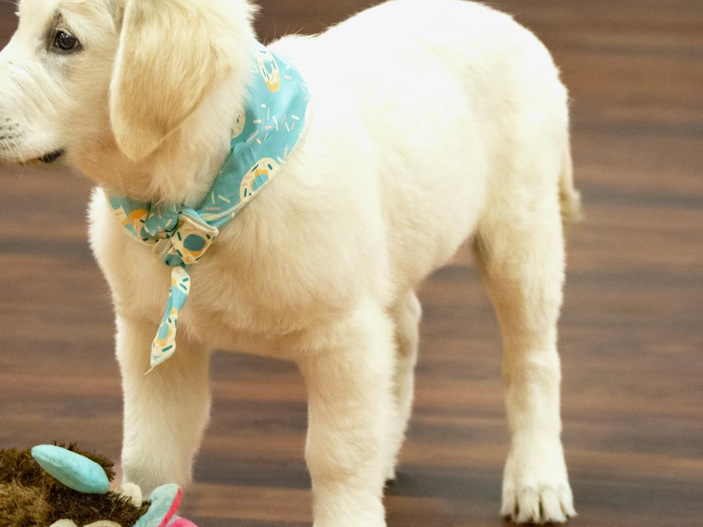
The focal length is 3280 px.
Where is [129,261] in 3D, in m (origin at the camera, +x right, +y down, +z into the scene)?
(-0.28, 0.00, 4.14)

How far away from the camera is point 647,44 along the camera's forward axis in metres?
10.5

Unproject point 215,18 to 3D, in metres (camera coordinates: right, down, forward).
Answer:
(-0.16, -0.29, 3.83)

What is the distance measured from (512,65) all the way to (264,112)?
0.84 metres

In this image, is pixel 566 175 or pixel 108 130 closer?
pixel 108 130

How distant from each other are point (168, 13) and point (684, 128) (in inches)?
198

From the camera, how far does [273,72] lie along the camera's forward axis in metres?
4.02

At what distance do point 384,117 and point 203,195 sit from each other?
0.48 m

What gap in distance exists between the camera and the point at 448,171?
444cm

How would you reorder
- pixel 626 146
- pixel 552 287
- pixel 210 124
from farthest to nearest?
1. pixel 626 146
2. pixel 552 287
3. pixel 210 124

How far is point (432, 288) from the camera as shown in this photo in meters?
6.73

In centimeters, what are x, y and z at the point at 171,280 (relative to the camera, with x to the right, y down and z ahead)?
(-22, 2, 399)

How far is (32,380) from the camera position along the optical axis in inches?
222

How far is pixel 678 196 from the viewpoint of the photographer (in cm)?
764

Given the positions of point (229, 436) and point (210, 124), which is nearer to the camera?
point (210, 124)

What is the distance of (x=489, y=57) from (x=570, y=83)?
194 inches

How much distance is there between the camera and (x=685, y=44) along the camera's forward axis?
1046 centimetres

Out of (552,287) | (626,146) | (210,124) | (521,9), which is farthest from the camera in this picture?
(521,9)

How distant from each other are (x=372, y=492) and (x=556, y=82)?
2.83 ft

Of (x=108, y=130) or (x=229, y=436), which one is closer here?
(x=108, y=130)

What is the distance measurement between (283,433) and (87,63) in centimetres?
148

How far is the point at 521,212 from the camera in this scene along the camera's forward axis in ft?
15.4

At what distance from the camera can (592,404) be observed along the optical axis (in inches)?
215
